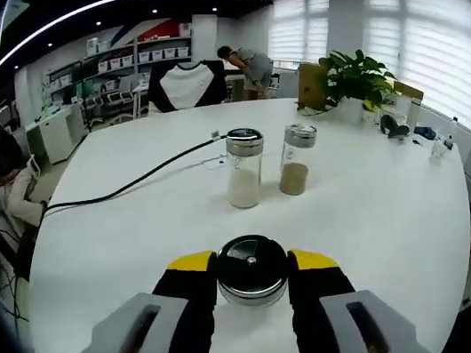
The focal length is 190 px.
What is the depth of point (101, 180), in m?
0.346
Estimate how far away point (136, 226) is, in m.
0.252
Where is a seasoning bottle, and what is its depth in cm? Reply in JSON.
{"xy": [298, 140], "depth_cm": 28.9}
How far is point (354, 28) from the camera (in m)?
1.773
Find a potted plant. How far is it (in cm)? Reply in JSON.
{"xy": [357, 78], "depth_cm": 65.0}
